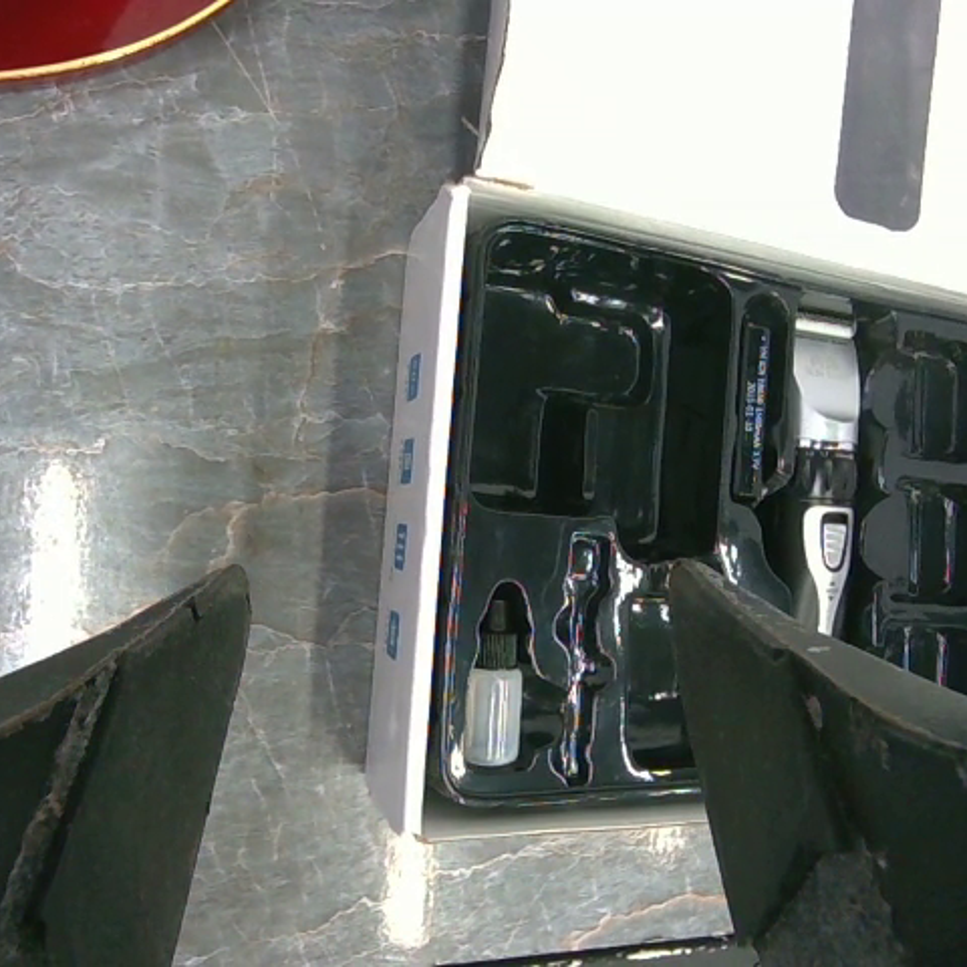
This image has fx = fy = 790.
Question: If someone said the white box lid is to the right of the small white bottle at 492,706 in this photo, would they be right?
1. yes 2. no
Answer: 1

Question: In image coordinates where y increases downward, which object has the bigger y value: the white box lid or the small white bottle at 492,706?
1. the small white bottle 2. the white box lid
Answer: 1

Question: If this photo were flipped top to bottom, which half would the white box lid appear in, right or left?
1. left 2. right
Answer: 2

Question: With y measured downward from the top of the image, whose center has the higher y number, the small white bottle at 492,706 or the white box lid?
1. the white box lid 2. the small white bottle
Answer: 2

